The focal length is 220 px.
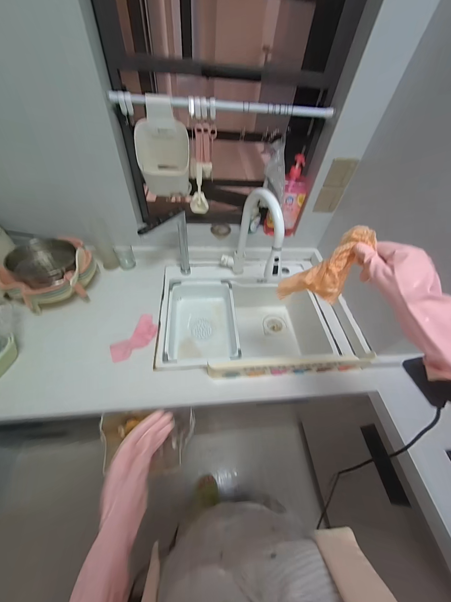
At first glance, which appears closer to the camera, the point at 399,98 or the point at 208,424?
the point at 399,98

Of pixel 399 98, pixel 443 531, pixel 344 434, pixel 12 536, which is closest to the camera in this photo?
pixel 443 531

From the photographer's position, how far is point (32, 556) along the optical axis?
3.756 feet

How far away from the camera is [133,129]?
618 mm

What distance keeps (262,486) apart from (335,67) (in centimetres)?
166.1

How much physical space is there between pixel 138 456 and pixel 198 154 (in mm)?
774

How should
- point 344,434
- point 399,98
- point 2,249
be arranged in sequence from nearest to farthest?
point 399,98 < point 2,249 < point 344,434

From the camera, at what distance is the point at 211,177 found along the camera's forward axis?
742mm

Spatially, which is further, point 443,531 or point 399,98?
point 399,98

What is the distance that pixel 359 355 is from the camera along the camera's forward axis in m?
0.696

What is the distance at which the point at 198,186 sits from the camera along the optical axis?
0.755 meters

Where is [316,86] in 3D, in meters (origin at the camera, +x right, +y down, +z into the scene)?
(0.269, -0.635, 0.648)

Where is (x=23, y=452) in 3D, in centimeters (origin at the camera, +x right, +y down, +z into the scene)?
(-107.6, 80.2, 115.9)

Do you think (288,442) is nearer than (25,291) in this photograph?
No

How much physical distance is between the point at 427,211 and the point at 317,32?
0.801 metres

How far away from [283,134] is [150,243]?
0.599 m

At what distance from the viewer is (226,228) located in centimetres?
89.8

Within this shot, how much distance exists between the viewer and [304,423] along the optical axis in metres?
1.176

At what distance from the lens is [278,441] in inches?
47.03

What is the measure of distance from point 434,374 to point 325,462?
1.009 metres

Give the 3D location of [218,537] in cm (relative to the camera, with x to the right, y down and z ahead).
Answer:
(-1.1, 38.8, 35.8)

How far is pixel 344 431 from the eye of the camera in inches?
37.29

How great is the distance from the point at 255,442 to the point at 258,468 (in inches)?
4.54
